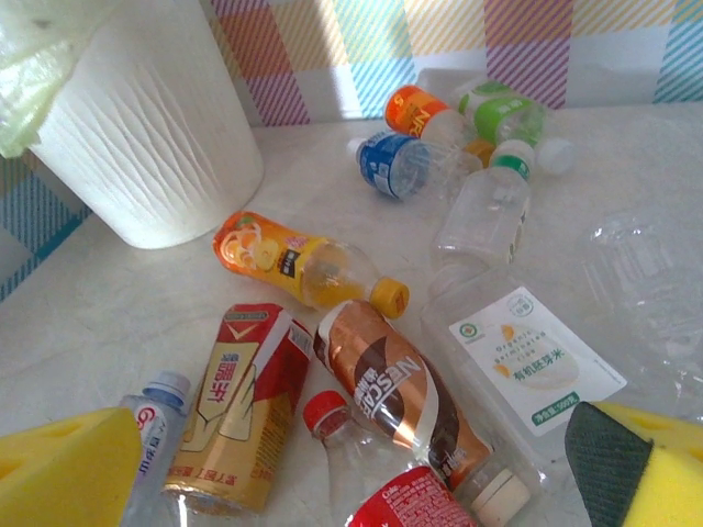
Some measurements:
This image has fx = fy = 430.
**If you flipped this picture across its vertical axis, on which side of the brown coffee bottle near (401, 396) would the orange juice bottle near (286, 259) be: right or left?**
right

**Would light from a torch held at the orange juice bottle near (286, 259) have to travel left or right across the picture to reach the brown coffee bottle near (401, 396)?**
right

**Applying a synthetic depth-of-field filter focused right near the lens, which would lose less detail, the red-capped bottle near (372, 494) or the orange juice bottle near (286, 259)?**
the red-capped bottle

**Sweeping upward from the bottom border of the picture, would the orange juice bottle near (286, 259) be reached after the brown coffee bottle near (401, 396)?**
yes

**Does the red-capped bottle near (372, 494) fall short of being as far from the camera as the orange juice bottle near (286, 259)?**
yes

